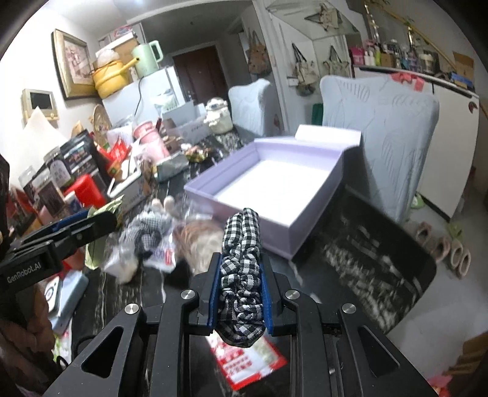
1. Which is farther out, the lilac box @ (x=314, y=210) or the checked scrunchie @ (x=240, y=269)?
lilac box
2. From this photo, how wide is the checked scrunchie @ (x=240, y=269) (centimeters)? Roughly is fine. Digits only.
2
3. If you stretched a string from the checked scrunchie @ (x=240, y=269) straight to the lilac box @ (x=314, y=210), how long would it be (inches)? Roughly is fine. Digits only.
7
